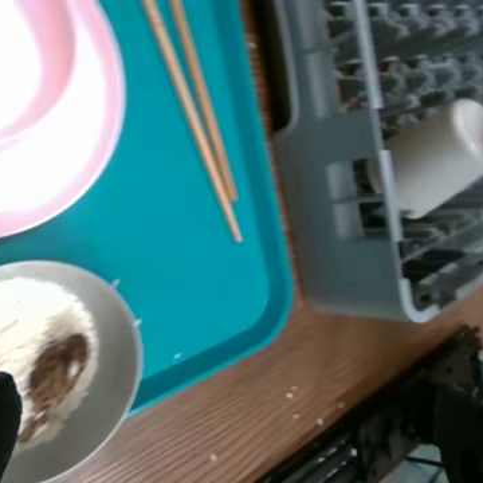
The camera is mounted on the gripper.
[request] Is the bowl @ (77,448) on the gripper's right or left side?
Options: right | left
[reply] left
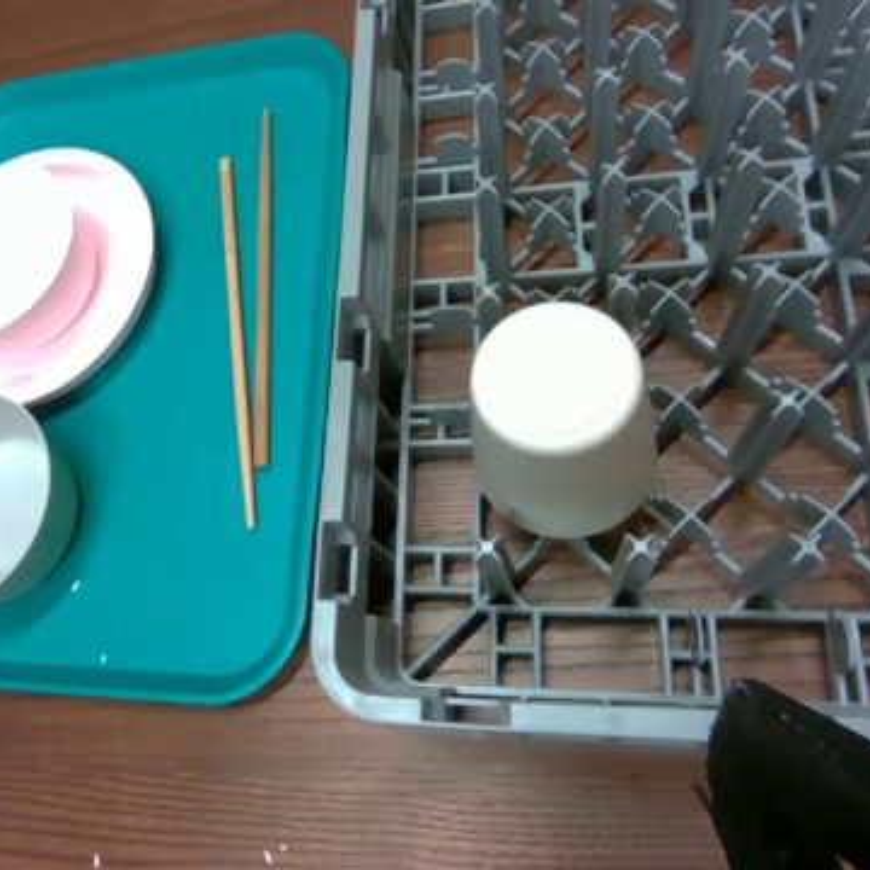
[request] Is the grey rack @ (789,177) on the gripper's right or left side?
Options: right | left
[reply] right
